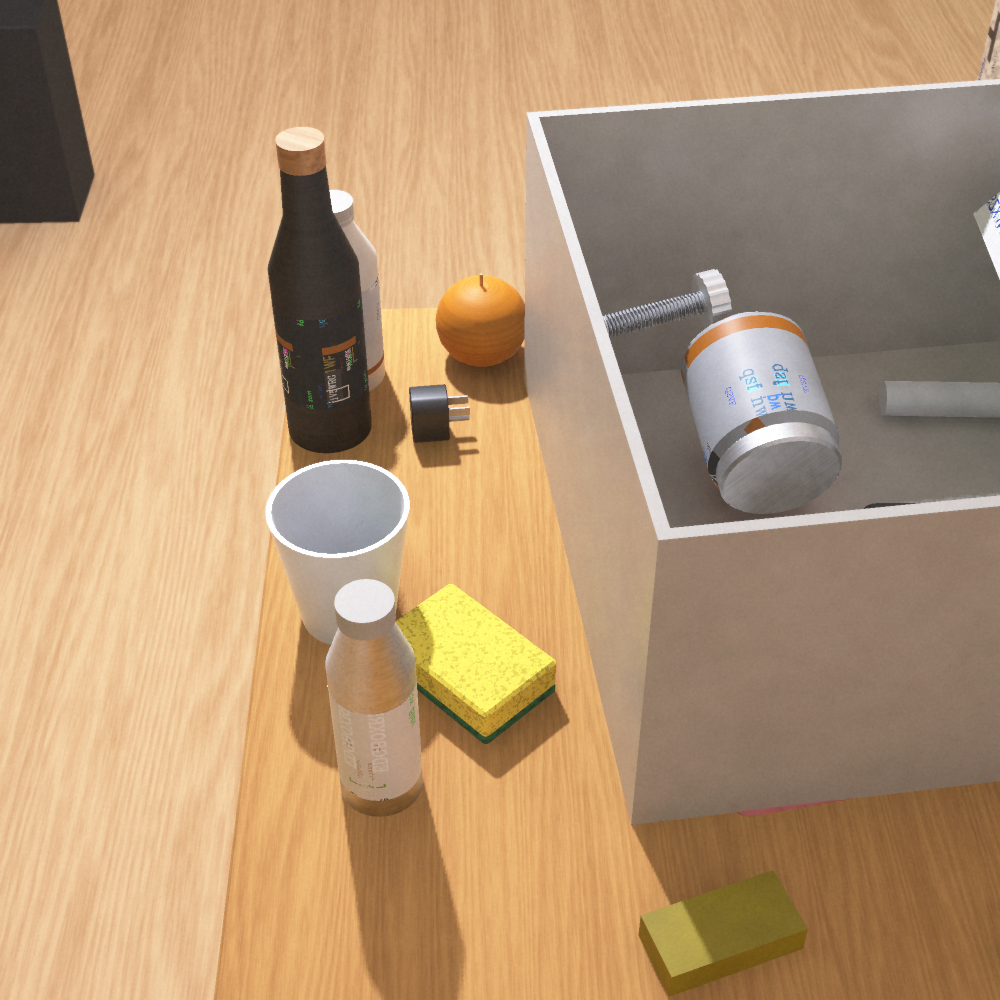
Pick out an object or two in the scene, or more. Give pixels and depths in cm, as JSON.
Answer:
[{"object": "bottle", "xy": [317, 305], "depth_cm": 96.9}, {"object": "block", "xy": [721, 932], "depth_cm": 75.4}]

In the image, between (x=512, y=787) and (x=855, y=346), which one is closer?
(x=512, y=787)

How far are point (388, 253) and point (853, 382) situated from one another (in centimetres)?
190.8

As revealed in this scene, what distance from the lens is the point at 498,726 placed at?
86.3 cm

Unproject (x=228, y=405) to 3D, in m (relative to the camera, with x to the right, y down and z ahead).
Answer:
(-0.468, -0.163, 2.569)

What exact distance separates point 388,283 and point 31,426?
2.357ft

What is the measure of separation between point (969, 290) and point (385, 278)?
1.852m

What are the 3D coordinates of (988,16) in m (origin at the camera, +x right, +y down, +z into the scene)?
(1.202, -1.189, 3.667)

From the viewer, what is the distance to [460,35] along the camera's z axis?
3.603 metres

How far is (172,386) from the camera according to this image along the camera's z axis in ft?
8.557

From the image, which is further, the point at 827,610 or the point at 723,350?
the point at 723,350

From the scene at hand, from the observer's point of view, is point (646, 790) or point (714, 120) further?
point (714, 120)

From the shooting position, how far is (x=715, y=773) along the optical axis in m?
0.802

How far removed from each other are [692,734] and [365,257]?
1.435 feet

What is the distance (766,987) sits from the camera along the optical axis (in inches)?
29.62

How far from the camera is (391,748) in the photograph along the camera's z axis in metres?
0.791

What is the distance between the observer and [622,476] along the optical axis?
749mm

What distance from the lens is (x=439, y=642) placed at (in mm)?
887
